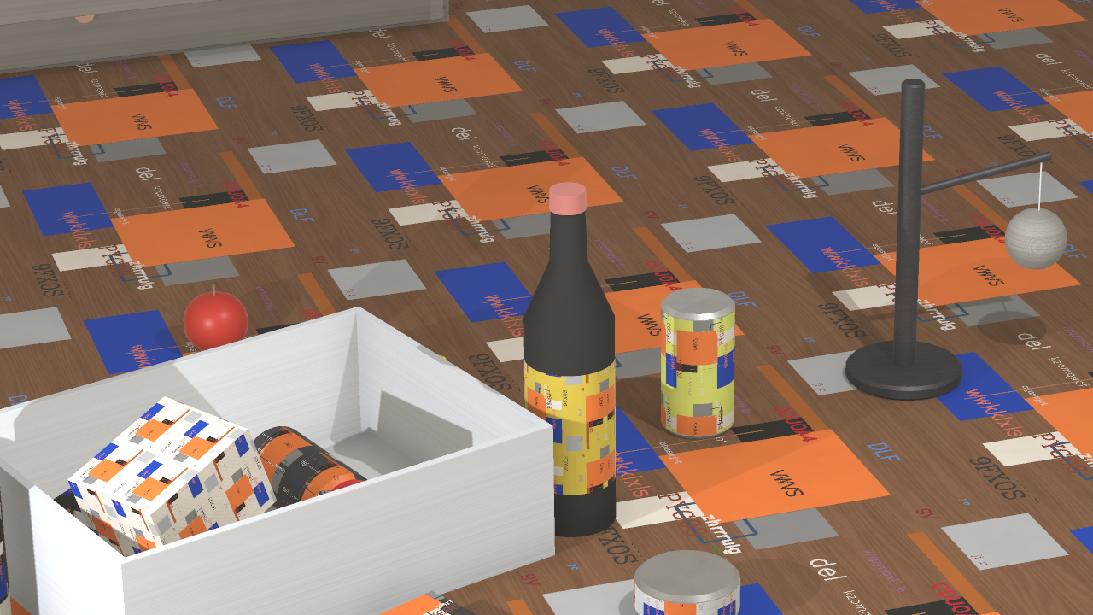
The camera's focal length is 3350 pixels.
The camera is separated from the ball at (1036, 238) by 3.0 m.
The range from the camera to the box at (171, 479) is 2.6 m.
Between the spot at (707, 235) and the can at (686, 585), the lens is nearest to the can at (686, 585).
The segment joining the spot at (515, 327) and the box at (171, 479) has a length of 0.7 m.
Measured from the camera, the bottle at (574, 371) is 2.8 m away.
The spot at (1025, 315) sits 3.2 m from the camera.
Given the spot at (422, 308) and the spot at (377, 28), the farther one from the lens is the spot at (377, 28).
